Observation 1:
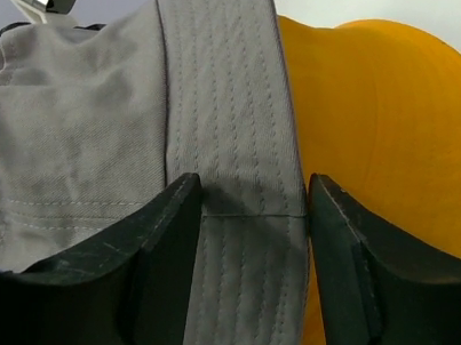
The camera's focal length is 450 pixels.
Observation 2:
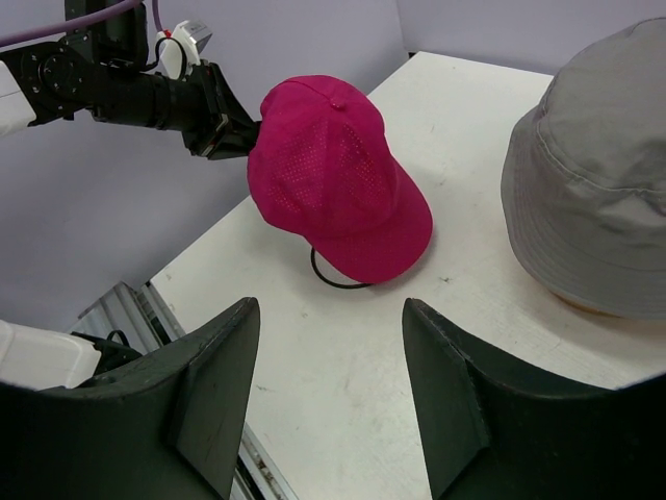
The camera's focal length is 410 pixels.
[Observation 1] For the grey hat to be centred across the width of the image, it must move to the right.
